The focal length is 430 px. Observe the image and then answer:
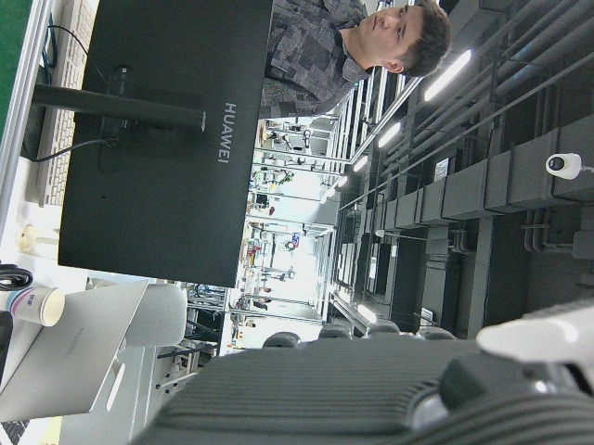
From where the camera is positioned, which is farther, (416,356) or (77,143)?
(77,143)

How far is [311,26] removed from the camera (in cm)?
116.5

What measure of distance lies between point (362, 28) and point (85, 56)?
27.30 inches

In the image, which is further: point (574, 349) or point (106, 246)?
point (106, 246)

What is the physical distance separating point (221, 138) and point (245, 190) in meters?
0.100

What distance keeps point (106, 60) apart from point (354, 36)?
0.673m

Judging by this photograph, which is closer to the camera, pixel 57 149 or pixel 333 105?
pixel 57 149

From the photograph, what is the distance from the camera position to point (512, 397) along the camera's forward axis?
0.069m

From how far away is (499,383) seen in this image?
0.245 ft

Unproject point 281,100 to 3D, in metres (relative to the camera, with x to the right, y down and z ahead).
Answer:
(-0.046, -0.351, 1.208)

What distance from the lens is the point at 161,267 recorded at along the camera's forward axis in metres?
0.759

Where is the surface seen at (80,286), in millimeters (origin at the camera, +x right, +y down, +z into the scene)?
(-488, 137, 963)

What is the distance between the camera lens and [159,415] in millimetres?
87

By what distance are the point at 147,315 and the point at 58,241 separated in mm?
549

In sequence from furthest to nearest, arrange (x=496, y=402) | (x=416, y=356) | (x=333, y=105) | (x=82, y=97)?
(x=333, y=105), (x=82, y=97), (x=416, y=356), (x=496, y=402)

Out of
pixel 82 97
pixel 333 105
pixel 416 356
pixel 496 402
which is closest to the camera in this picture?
pixel 496 402

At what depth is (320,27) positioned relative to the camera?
3.839ft

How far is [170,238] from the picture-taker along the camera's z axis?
75.5cm

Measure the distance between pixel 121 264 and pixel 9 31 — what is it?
0.482m

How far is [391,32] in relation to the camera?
1.096 m

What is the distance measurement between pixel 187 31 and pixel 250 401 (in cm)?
78.8

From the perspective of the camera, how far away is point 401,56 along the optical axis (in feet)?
3.648

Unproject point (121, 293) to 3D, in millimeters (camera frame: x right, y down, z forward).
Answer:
(-352, 135, 856)
